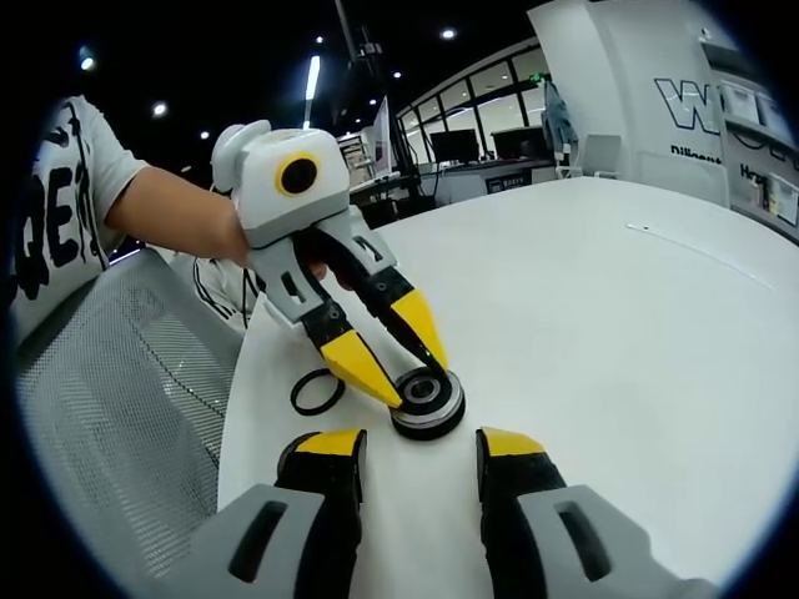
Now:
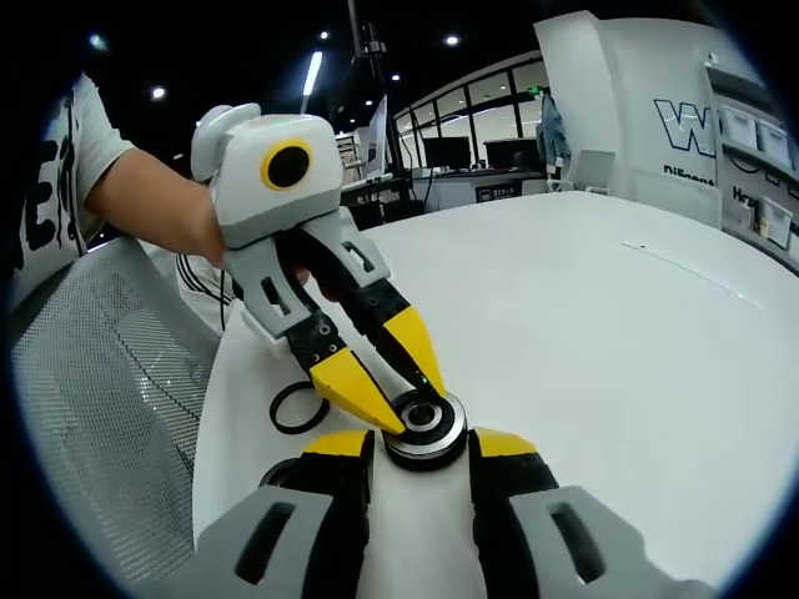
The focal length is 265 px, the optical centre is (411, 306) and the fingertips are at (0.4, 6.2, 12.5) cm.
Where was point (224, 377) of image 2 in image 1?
[249, 367]
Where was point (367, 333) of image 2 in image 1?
[379, 316]
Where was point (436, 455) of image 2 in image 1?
[435, 423]
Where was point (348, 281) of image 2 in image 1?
[360, 270]
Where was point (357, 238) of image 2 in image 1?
[366, 233]
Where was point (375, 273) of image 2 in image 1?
[383, 262]
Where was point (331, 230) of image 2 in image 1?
[342, 227]
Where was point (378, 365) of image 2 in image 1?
[388, 343]
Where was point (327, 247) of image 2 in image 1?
[340, 242]
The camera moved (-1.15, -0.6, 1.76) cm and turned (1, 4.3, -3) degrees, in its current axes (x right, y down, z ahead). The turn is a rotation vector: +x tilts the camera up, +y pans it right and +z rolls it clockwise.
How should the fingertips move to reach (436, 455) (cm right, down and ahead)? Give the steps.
Match in image 1: (435, 423)
Lens distortion: significant, but it mostly cancels in the depth
Corrected for the turn = (435, 423) rotated by (-1, -4.3, 3) degrees = (409, 429)
Parallax in x = 409 - 436 = -27 px
Pixels from centre = 409 - 411 = -2 px
Depth = (focal length * move right - pixels from centre * move ahead) / parallax = (265 * (-1.15) - (-2) * 1.76) / (-27) = (-304.75 - (-3.52)) / (-27) = -301.23 / (-27) = 11.2 cm
Right of the camera: about 1.1 cm
Down from the camera: about 7.1 cm
Offset = (right, down, depth) - fingertips = (1.1, 7.1, 11.2) - (0.4, 6.2, 12.5) = (0.7, 0.9, -1.3) cm
Would the fingertips close on that exact spot? yes
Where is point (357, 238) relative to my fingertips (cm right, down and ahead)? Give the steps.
Match in image 1: (366, 233)
Lens distortion: small
Corrected for the turn = (366, 233) rotated by (-1, -4.3, 3) degrees = (349, 234)
Parallax in x = 349 - 357 = -8 px, too small to triangulate
Estimated depth: about 15.2 cm
Right of the camera = (x - centre x) * depth / focal length = (357 - 411) * 15.2 / 265 = -3.1 cm
Down from the camera = (y - centre y) * depth / focal length = (238 - 306) * 15.2 / 265 = -3.9 cm
Offset = (right, down, depth) - fingertips = (-3.1, -3.9, 15.2) - (0.4, 6.2, 12.5) = (-3.5, -10.1, 2.7) cm
Would the fingertips close on that exact spot? no
